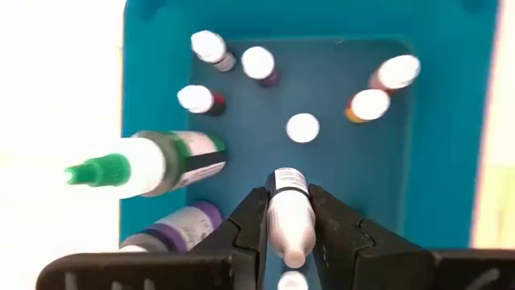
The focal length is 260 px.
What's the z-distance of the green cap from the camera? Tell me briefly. 10.0 centimetres.
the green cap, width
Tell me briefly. 1.1 centimetres or so.
